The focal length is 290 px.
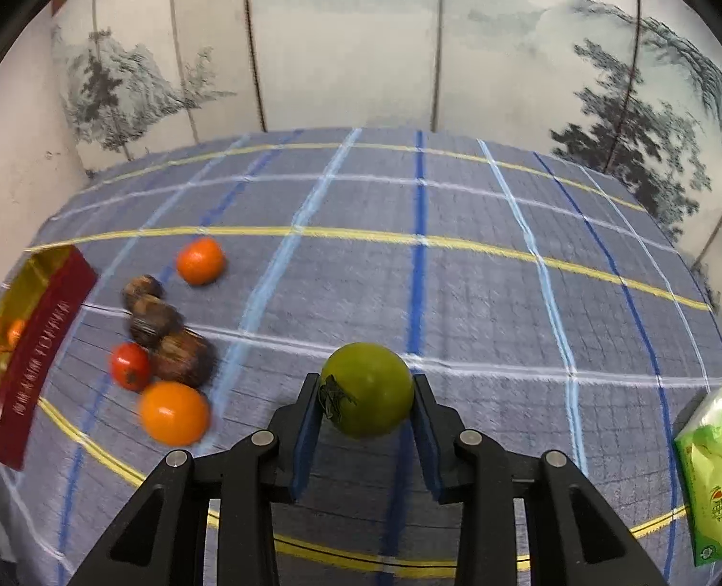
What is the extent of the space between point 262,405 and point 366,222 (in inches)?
6.74

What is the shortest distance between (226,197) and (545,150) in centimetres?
74.5

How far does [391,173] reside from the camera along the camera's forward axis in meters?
0.317

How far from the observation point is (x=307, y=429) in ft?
0.268

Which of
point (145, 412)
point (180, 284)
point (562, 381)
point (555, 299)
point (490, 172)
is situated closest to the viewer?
point (145, 412)

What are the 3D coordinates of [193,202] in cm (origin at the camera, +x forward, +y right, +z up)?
(30.2, -20.2, 11.2)

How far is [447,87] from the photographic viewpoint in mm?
595

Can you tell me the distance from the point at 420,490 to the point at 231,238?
240 millimetres

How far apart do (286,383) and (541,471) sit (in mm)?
131

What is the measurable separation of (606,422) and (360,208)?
0.858 ft

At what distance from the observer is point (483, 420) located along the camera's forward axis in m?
0.133

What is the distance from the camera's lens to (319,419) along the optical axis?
10.1cm

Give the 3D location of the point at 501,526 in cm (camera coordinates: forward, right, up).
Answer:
(4.1, 2.9, -4.8)

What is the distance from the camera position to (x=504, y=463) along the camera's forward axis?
0.060 meters

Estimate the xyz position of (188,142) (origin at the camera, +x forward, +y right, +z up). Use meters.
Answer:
(0.990, -0.742, 0.661)

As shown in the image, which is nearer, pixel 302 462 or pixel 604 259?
pixel 302 462

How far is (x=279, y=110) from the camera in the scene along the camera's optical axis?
712 mm

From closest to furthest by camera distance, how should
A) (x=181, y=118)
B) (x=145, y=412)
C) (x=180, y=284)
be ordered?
(x=145, y=412), (x=180, y=284), (x=181, y=118)

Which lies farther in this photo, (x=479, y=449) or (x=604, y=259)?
(x=604, y=259)

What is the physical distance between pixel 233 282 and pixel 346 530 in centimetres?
18.0

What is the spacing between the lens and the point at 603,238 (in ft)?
0.804

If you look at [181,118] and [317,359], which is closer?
[317,359]

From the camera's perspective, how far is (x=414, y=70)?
583mm
